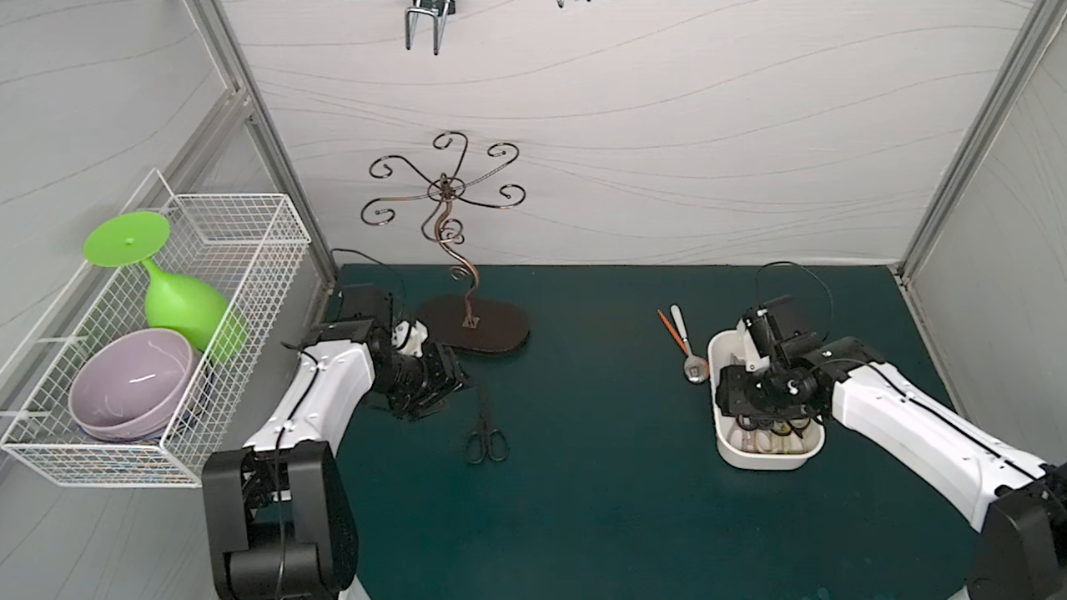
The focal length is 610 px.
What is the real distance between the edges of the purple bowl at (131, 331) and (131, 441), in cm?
12.1
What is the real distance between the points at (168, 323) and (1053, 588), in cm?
82.9
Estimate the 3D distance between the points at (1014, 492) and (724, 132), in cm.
74.2
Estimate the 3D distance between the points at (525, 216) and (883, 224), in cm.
70.0
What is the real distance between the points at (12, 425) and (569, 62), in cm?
79.4
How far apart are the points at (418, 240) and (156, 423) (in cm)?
36.7
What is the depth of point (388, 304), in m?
0.79
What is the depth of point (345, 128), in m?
1.01
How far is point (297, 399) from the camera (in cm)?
55.3
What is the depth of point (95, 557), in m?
0.68
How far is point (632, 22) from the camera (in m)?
0.90
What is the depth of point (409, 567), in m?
0.84
